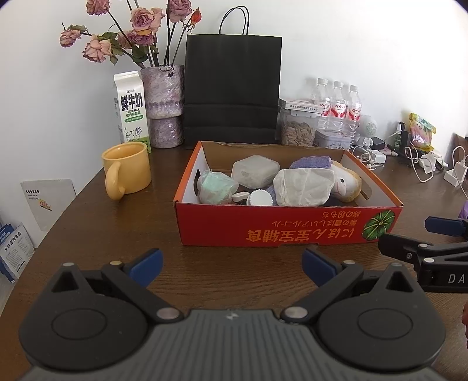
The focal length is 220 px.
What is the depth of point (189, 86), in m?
0.522
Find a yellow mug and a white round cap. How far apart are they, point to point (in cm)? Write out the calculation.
Yellow mug: at (125, 161), depth ≈ 36.0 cm
White round cap: at (259, 197), depth ≈ 32.9 cm
Gap in the image plane ≈ 24.2 cm
Depth gap = 36.0 - 32.9 = 3.1 cm
Straight-line distance = √(gap in the image plane² + depth gap²) = √(24.2² + 3.1²) = 24.4 cm
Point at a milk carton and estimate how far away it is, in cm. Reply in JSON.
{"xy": [130, 111], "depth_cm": 49.0}
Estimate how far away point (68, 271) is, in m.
0.070
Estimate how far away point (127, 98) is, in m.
0.467
